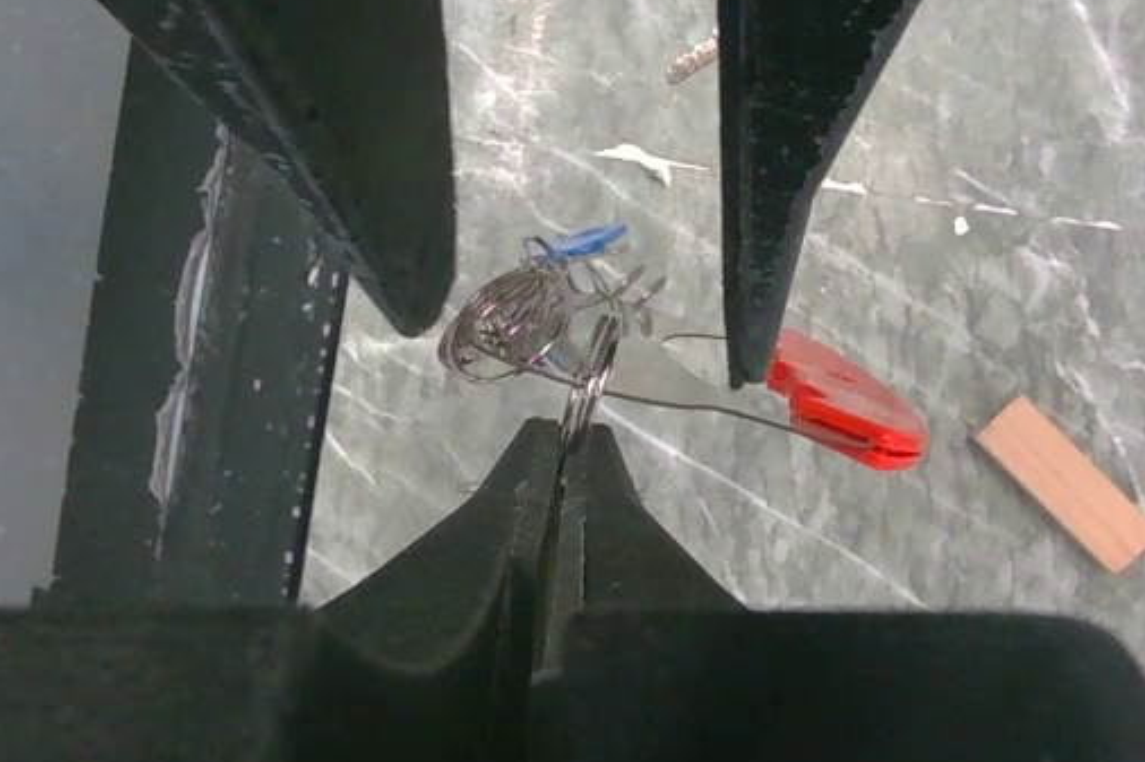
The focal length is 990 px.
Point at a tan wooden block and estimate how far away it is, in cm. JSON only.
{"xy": [1021, 439], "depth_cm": 38.2}
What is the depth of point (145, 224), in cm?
44.6
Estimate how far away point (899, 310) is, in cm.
40.3
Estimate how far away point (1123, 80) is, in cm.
39.2
